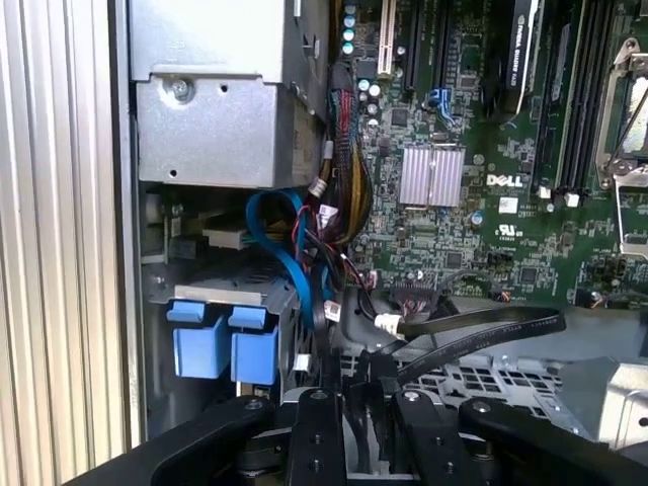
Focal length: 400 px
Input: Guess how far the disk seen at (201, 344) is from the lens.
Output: The depth is 199 mm.
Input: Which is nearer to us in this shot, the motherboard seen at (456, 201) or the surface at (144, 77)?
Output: The surface at (144, 77) is closest.
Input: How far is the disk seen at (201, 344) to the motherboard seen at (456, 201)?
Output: Straight line: 203 mm.
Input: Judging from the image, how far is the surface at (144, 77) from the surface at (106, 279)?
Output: My estimate is 260 mm.
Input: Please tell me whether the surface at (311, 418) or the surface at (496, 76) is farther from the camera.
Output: The surface at (496, 76) sits farther back.
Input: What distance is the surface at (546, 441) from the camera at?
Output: Roughly 88 mm.
